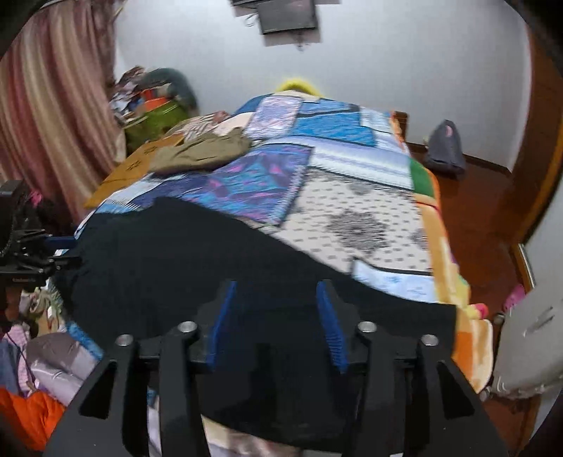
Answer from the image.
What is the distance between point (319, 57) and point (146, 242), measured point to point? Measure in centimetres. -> 162.9 centimetres
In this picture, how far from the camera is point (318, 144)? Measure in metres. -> 0.469 metres
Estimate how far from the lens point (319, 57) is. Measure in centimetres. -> 114.9 centimetres
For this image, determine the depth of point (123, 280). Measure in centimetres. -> 20.4 centimetres
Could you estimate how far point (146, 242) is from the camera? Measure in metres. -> 0.237 metres
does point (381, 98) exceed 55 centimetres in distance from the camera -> yep
